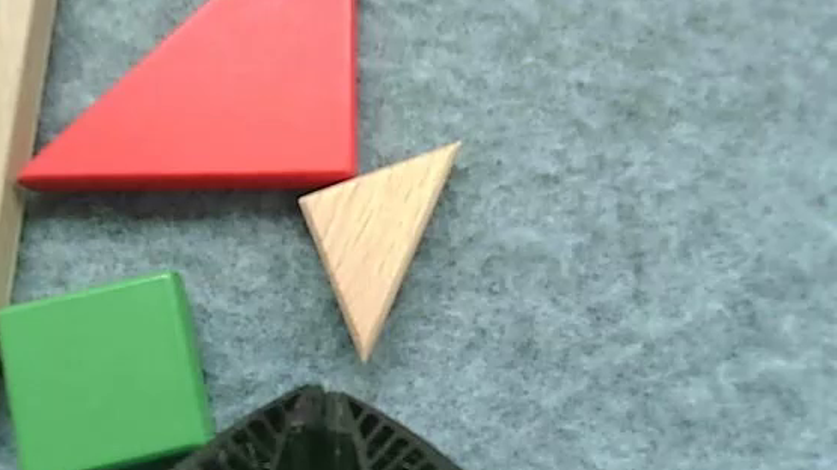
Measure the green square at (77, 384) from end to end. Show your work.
True size ≈ 3.5 cm
Edge pixels: (10, 399), (198, 359)
Size in pixels = √((198 − 10)² + (399 − 359)²) = 192 px
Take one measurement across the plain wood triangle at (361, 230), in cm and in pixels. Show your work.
True size ≈ 2.4 cm
Edge pixels: (300, 204), (414, 253)
Size in pixels = √((414 − 300)² + (253 − 204)²) = 124 px
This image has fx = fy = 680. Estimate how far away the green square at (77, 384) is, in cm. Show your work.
Depth = focal length × true size ÷ size in pixels = 680 × 3.5 ÷ 192 = 12.4 cm
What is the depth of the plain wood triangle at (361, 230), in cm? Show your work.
Depth = focal length × true size ÷ size in pixels = 680 × 2.4 ÷ 124 = 13.2 cm
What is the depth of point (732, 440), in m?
0.136
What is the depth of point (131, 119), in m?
0.136
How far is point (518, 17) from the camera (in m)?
0.150
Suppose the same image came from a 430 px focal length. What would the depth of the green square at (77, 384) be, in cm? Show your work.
Depth = focal length × true size ÷ size in pixels = 430 × 3.5 ÷ 192 = 7.8 cm
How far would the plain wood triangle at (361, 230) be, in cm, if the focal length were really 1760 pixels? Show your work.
Depth = focal length × true size ÷ size in pixels = 1760 × 2.4 ÷ 124 = 34.1 cm
